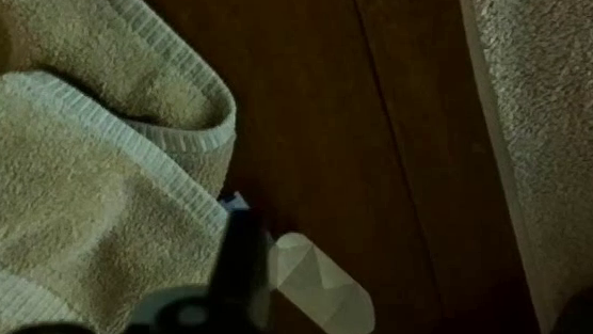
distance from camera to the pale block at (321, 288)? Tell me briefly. The z-distance from the camera to the pale block at (321, 288) is 0.460 m.
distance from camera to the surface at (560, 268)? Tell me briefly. The z-distance from the camera to the surface at (560, 268) is 0.407 m.
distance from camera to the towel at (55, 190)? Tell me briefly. The z-distance from the camera to the towel at (55, 190) is 0.398 m.
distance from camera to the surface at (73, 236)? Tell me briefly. The z-distance from the camera to the surface at (73, 236) is 0.415 m.
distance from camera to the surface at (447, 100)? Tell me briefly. The z-distance from the camera to the surface at (447, 100) is 0.389 m.
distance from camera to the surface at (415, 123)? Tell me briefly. The z-distance from the camera to the surface at (415, 123) is 0.399 m.
